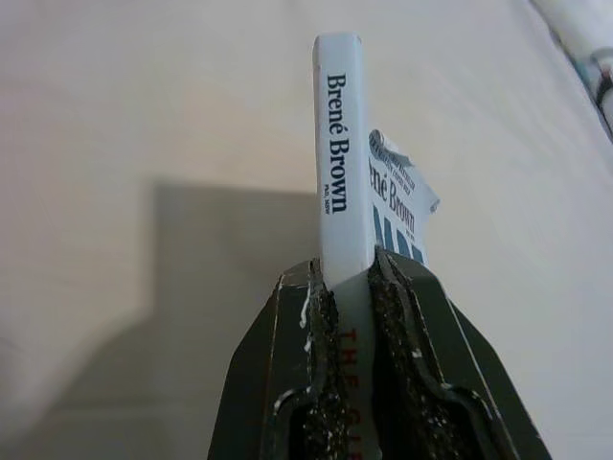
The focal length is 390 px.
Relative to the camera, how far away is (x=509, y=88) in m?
0.357

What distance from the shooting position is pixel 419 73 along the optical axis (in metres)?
0.293

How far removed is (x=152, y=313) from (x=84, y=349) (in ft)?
0.072

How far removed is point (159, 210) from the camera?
14.8 cm

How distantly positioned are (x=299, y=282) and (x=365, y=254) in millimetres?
16

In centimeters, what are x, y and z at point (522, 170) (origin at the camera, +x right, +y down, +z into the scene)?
(16.2, -4.9, 30.0)

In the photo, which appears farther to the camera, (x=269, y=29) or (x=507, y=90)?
(x=507, y=90)

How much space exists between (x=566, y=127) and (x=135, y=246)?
405 mm

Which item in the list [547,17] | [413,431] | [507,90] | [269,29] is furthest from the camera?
[547,17]

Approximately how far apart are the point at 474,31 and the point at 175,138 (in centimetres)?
34.7

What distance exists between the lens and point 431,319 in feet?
0.220

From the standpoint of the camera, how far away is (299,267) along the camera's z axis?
0.291 ft

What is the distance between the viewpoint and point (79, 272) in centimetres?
12.6

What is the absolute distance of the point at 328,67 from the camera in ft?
0.317

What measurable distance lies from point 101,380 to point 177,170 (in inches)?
3.23

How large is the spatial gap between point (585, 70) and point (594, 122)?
0.347 ft

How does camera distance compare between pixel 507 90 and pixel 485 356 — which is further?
pixel 507 90

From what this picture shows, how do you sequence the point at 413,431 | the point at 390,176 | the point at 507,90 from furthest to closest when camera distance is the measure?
the point at 507,90 > the point at 390,176 > the point at 413,431

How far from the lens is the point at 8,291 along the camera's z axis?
0.380 ft

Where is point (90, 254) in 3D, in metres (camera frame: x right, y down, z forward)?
(-0.075, 0.007, 0.130)

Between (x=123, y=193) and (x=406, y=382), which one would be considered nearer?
(x=406, y=382)

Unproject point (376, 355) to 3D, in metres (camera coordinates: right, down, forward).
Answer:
(0.012, 0.023, 0.075)

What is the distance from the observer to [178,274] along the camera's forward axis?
140 mm
